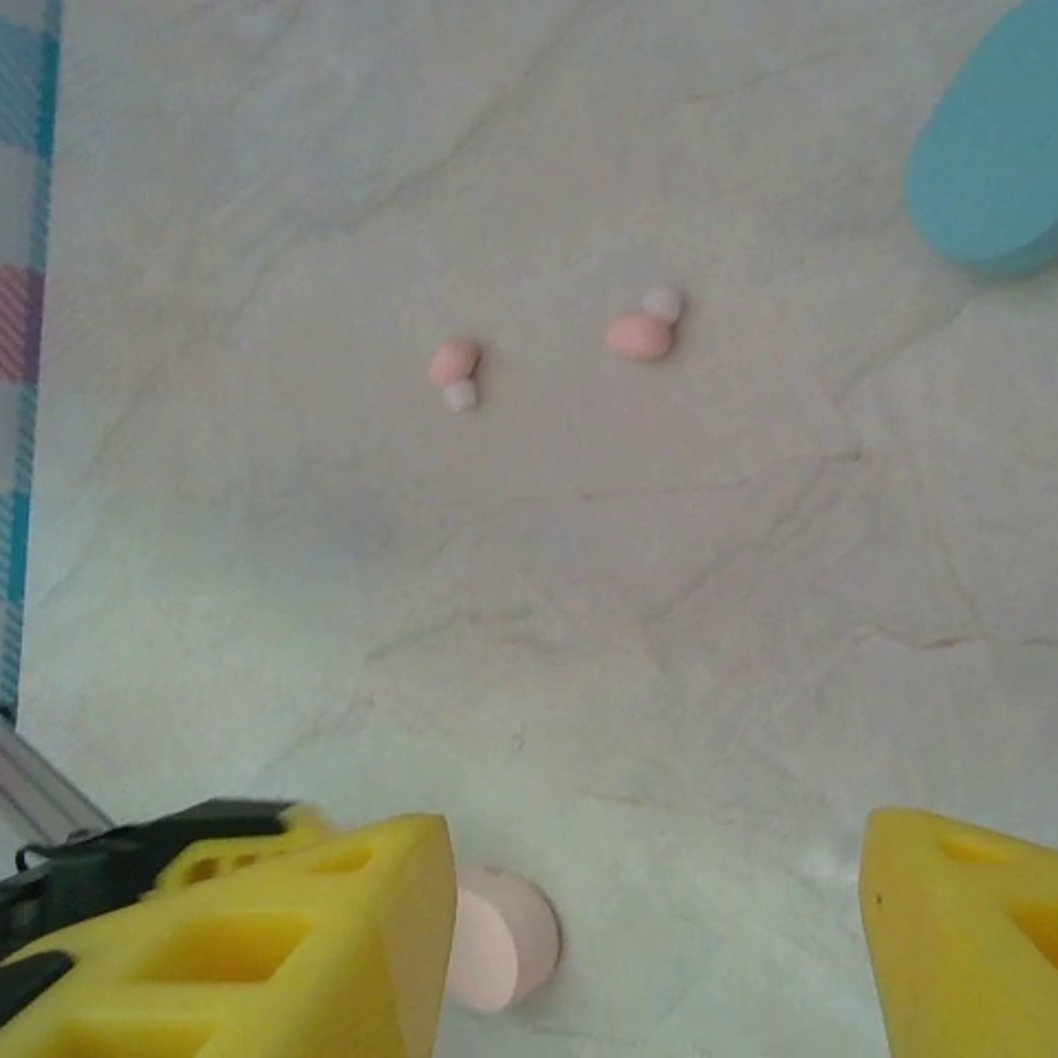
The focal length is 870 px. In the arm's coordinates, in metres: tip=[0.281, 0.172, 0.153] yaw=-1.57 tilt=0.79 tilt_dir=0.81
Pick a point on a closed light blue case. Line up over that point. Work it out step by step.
Closed light blue case: at (1037, 128)
Spot straight below the gripper: (1005, 700)
Error right in the image ≈ 0.018 m
Error up in the image ≈ 0.124 m
Image right, in the arm's axes = (cos(yaw), sin(yaw)) = (cos(-1.57), sin(-1.57)) = (0.001, -1.000)
Image up, in the arm's axes = (-sin(yaw), cos(yaw)) = (1.000, 0.001)
Move = error right * image right + error up * image up = 0.018 * (0.001, -1.000) + 0.124 * (1.000, 0.001) = (0.124, -0.018) m
Target = tip + move = (0.281, 0.172) + (0.124, -0.018) = (0.405, 0.154) m
Distance to move = sqrt(0.124^2 + (-0.018)^2) = 0.125 m
Lined up already (within 0.02 m)? 0.125 >= 0.02, so no
